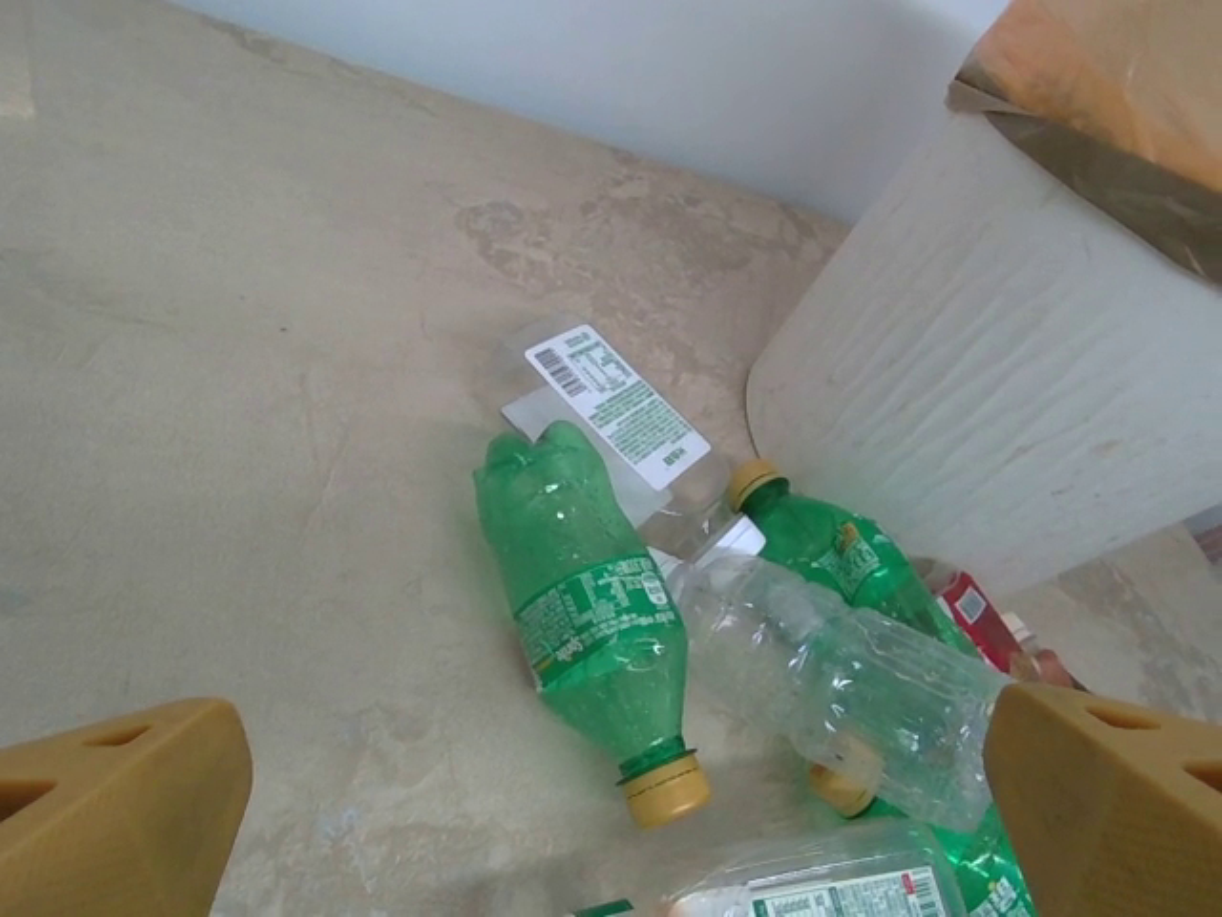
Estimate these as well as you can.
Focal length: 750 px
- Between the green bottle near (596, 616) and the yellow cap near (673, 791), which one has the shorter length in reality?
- the yellow cap
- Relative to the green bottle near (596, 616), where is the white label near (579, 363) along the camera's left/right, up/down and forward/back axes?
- left by 0.009 m, up by 0.103 m, forward by 0.099 m
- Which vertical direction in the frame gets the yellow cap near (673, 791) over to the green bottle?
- up
